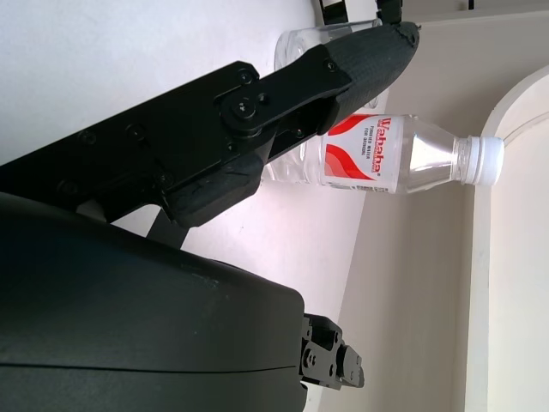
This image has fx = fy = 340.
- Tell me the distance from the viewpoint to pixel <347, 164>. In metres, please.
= 0.229
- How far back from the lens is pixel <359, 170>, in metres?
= 0.226
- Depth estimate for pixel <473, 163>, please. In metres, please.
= 0.203
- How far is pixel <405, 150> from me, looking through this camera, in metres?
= 0.211
